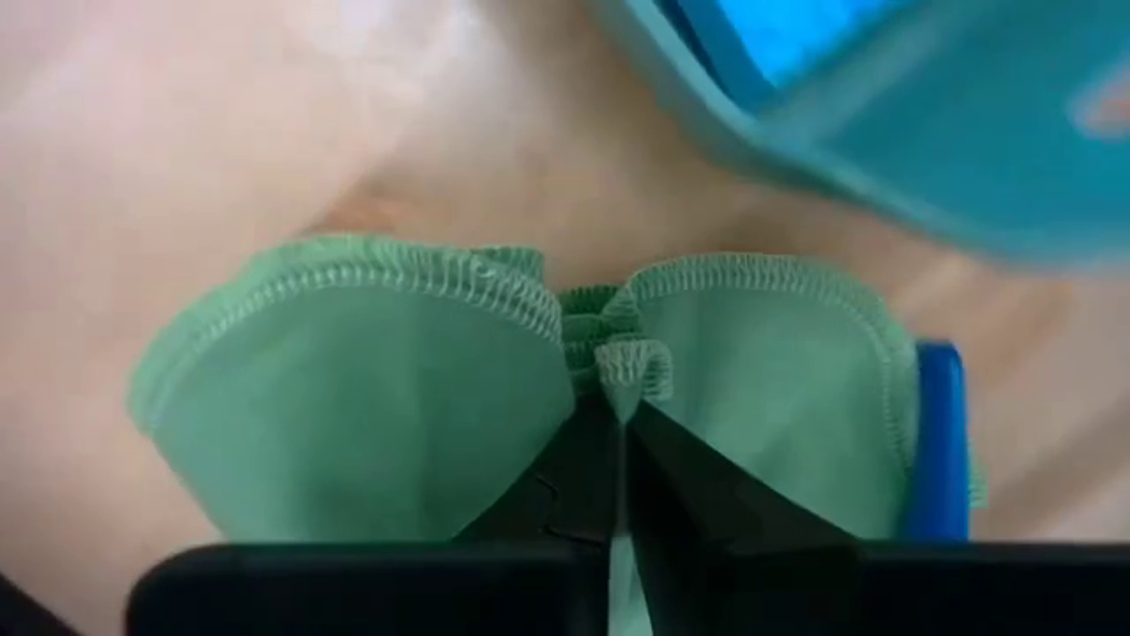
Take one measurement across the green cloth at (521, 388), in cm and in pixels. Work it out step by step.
Actual size ≈ 14.5 cm
Endpoints: (133, 388), (915, 388)
Apparent size = 915 - 133 = 782 px
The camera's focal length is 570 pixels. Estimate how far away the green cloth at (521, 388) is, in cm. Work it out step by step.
Distance from the camera = focal length × actual size / apparent size = 570 × 14.5 / 782 = 10.6 cm
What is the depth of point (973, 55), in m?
0.104
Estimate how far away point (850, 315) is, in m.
0.109
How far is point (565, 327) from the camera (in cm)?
10.6
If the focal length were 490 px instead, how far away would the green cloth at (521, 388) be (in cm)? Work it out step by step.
Distance from the camera = focal length × actual size / apparent size = 490 × 14.5 / 782 = 9.1 cm
